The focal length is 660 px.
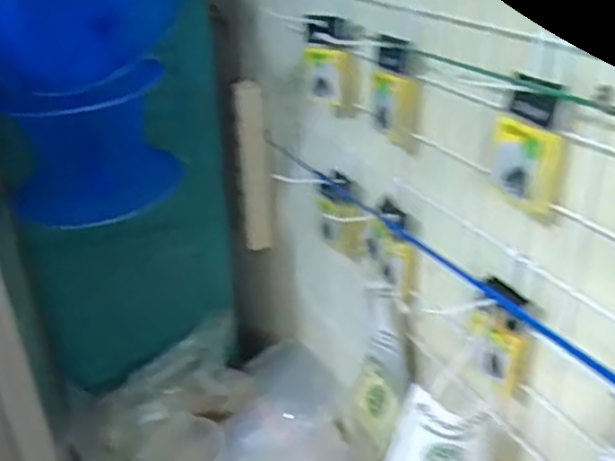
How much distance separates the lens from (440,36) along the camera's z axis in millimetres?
560

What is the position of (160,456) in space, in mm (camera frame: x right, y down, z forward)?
(-206, 317, 918)

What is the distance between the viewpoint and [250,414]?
3.271ft

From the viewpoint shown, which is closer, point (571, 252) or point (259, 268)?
point (571, 252)

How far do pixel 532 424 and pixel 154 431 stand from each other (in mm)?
542

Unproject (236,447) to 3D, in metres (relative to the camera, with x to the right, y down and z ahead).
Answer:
(-0.103, 0.315, 0.952)

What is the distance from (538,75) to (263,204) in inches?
23.32

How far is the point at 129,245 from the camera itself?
95.1 centimetres

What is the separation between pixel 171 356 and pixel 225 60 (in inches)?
18.13

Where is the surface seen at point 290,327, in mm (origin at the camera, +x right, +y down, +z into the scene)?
(-28, 156, 1053)

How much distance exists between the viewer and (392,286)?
70.3 cm

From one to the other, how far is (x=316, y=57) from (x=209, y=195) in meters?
0.356

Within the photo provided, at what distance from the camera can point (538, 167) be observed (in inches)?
18.74

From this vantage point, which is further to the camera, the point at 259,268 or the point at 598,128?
the point at 259,268

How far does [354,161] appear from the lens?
76.2cm

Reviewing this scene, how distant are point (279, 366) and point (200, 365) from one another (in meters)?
0.122

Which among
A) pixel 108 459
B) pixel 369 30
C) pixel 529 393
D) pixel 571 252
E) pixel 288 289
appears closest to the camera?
pixel 571 252

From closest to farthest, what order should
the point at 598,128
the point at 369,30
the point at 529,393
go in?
the point at 598,128 → the point at 529,393 → the point at 369,30

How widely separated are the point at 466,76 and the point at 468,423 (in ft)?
0.941

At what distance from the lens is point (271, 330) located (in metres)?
1.081

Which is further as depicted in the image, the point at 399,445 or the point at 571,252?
the point at 399,445

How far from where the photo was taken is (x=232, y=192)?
1.012 metres

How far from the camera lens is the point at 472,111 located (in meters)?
0.549
